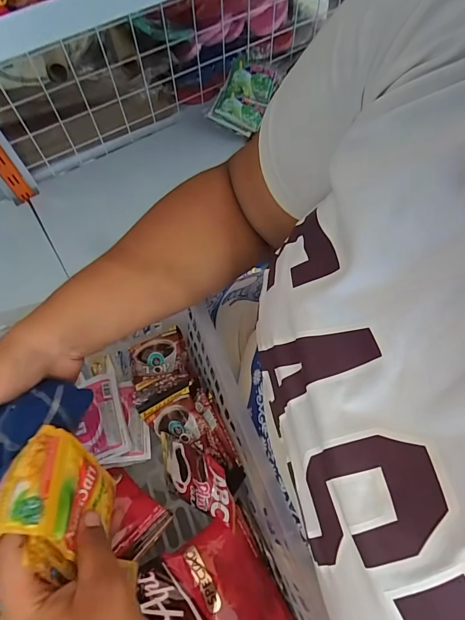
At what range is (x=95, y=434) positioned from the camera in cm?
40.7

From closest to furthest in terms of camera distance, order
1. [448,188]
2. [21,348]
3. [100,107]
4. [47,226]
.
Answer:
[448,188] → [21,348] → [100,107] → [47,226]

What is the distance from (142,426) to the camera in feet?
1.427

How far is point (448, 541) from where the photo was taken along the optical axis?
0.152 metres

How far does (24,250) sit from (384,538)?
100.8cm

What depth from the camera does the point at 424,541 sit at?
0.158 meters

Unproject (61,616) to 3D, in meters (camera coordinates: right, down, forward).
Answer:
(-0.100, 0.179, 0.220)

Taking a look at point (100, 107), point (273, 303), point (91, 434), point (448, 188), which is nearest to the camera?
point (448, 188)

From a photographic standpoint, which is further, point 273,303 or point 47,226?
point 47,226

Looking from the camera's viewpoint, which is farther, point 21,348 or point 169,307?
point 169,307

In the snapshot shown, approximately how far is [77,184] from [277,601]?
0.867 m

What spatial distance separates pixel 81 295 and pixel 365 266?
230 millimetres

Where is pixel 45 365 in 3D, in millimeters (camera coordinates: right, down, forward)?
(-154, 46, 310)

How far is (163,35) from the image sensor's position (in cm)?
74.8

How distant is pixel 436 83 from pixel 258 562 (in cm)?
42.0

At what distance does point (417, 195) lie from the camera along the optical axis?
0.175 metres

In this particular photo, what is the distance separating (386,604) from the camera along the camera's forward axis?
167mm

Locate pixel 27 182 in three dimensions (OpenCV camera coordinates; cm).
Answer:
(-43.3, -27.0, 79.7)

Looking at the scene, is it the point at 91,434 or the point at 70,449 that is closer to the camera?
the point at 70,449

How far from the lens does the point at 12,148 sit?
2.379 ft

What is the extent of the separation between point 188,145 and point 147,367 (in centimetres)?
66.1

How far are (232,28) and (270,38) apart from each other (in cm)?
9.0

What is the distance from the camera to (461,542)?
148 millimetres
